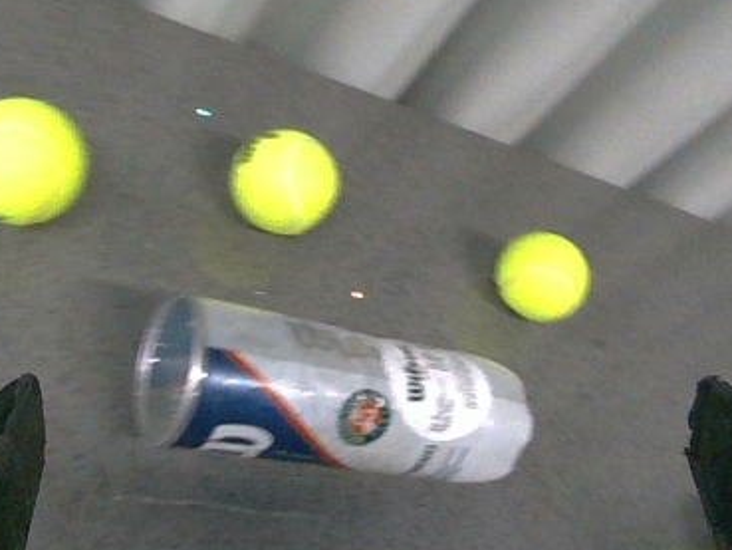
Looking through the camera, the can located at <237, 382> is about 350 millimetres away.
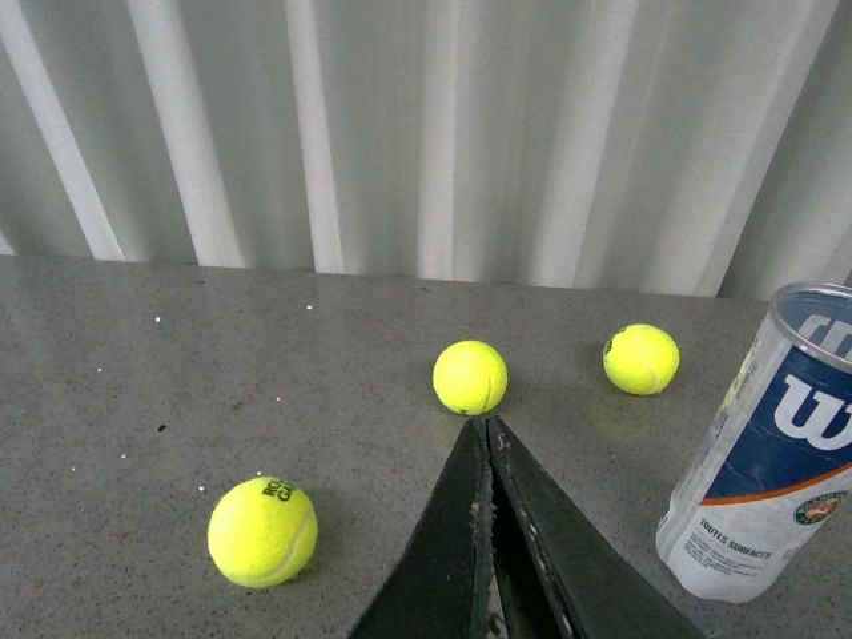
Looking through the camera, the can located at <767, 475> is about 274 millimetres away.
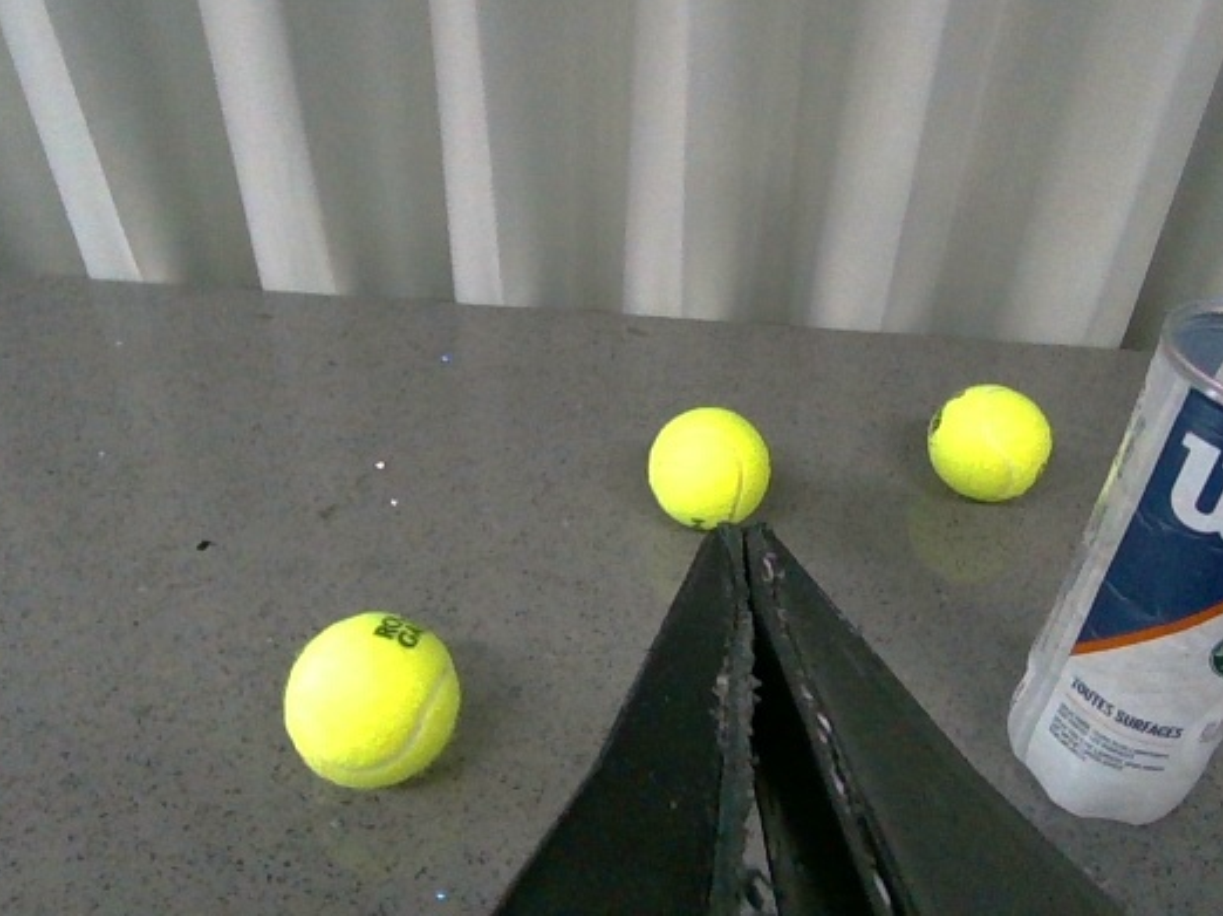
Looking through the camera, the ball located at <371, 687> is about 347 millimetres away.
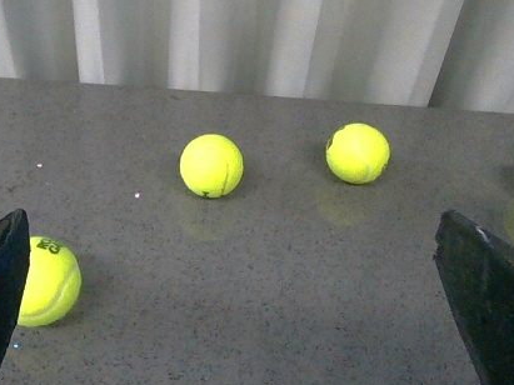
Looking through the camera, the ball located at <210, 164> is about 505 millimetres away.
